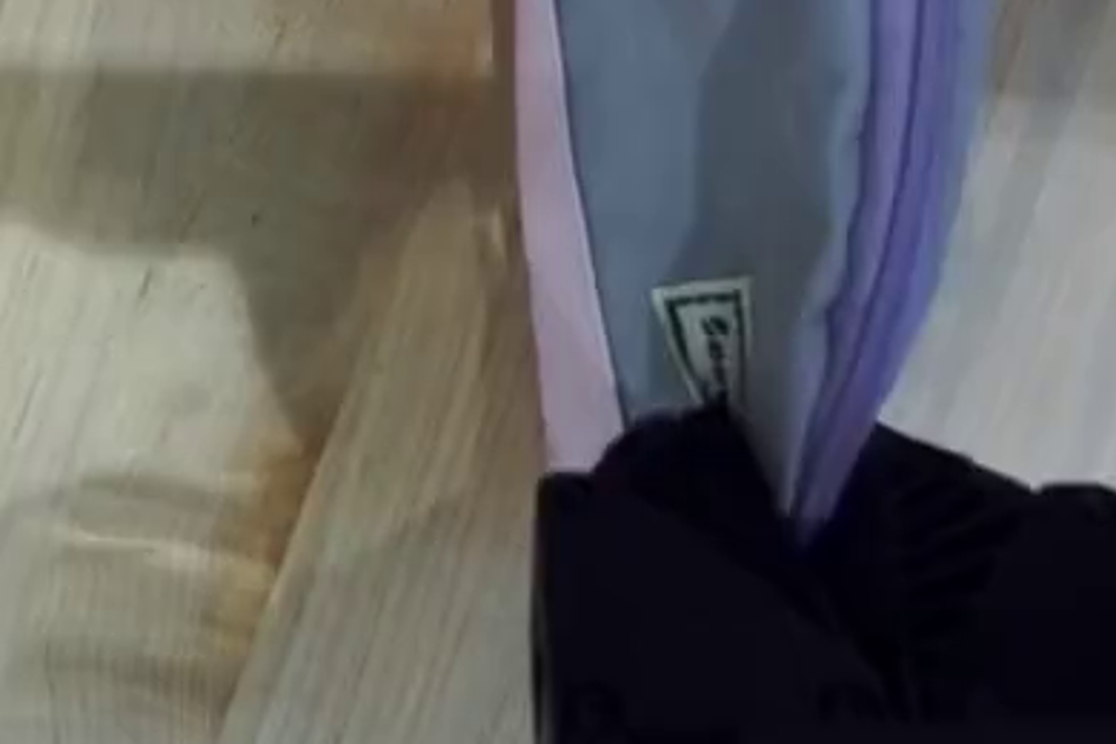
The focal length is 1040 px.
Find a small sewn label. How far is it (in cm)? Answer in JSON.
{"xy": [702, 307], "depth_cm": 18.7}
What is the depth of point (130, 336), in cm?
21.9
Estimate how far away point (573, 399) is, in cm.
20.8
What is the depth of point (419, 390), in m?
0.238
